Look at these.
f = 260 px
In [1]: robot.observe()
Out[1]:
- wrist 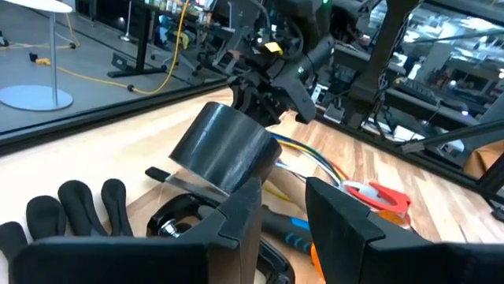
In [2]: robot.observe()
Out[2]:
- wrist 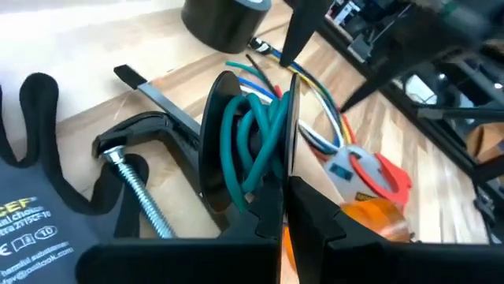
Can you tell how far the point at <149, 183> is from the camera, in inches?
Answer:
8.0
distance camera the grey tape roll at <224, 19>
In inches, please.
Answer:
12.7
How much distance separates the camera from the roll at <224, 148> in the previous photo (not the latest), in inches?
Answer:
10.1
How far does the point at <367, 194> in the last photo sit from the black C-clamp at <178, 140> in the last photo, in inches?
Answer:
7.3
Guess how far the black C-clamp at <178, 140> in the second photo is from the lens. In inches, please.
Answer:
8.9
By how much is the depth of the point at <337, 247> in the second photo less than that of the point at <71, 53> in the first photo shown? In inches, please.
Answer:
106.8
